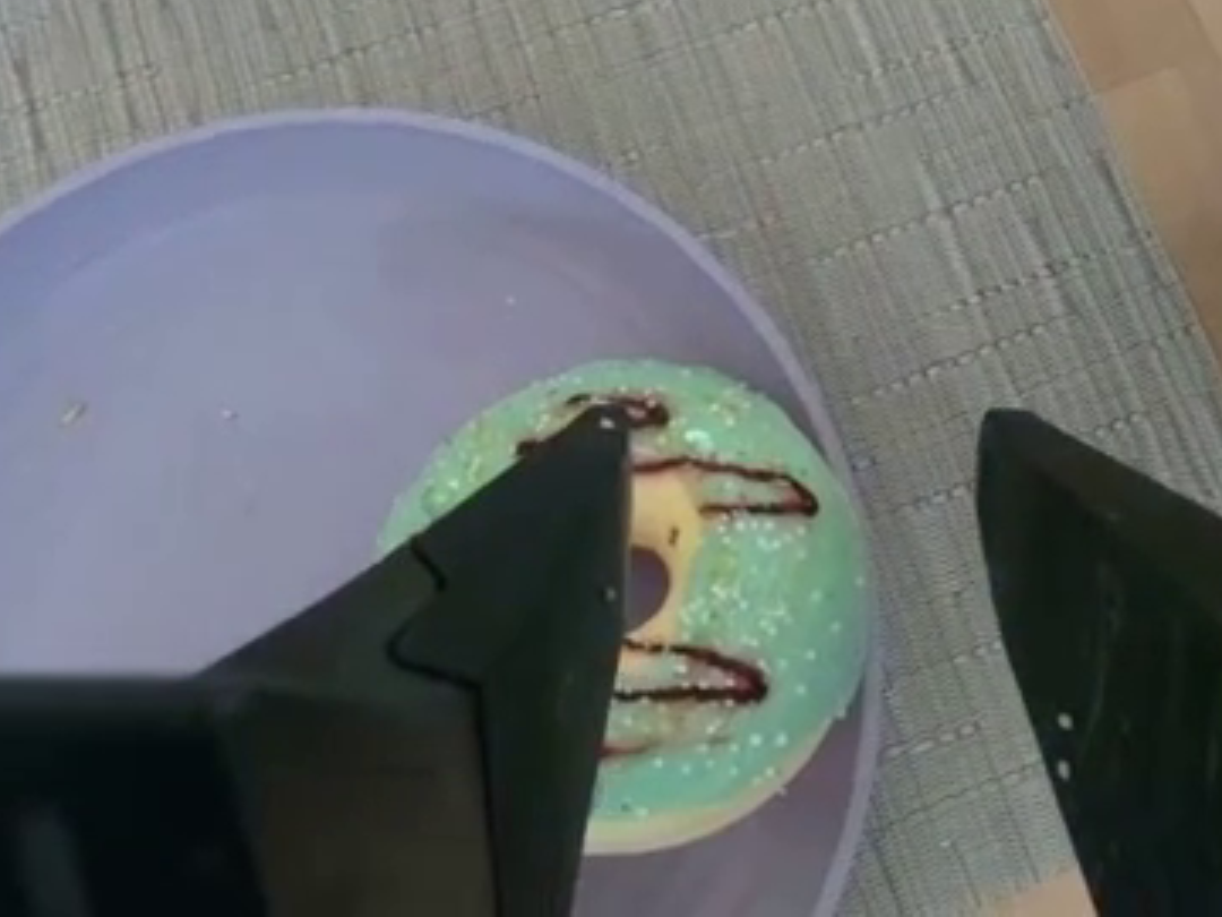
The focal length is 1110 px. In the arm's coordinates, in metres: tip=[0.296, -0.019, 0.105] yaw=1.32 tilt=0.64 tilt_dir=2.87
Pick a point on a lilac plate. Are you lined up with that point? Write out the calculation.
Lilac plate: at (123, 409)
Going straight down, the gripper lands at: (757, 550)
Error right in the picture ~ -0.123 m
Error up in the picture ~ 0.029 m
Picture right, in the arm's axes = (cos(yaw), sin(yaw)) = (cos(1.32), sin(1.32)) = (0.248, 0.969)
Picture up, in the arm's axes = (-sin(yaw), cos(yaw)) = (-0.969, 0.248)
Move = error right * picture right + error up * picture up = -0.123 * (0.248, 0.969) + 0.029 * (-0.969, 0.248) = (-0.059, -0.112) m
Goal = tip + move = (0.296, -0.019) + (-0.059, -0.112) = (0.237, -0.131) m
Distance to move = sqrt((-0.059)**2 + (-0.112)**2) = 0.127 m
Lined up (within 0.02 m)? 0.127 >= 0.02, so no
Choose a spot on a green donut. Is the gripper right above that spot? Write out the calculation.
Green donut: at (683, 599)
Going straight down, the gripper lands at: (757, 550)
Error right in the picture ~ -0.012 m
Error up in the picture ~ -0.007 m
Picture right, in the arm's axes = (cos(yaw), sin(yaw)) = (cos(1.32), sin(1.32)) = (0.248, 0.969)
Picture up, in the arm's axes = (-sin(yaw), cos(yaw)) = (-0.969, 0.248)
Move = error right * picture right + error up * picture up = -0.012 * (0.248, 0.969) + (-0.007) * (-0.969, 0.248) = (0.004, -0.013) m
Goal = tip + move = (0.296, -0.019) + (0.004, -0.013) = (0.300, -0.032) m
Distance to move = sqrt(0.004**2 + (-0.013)**2) = 0.014 m
Lined up (within 0.02 m)? 0.014 < 0.02, so yes
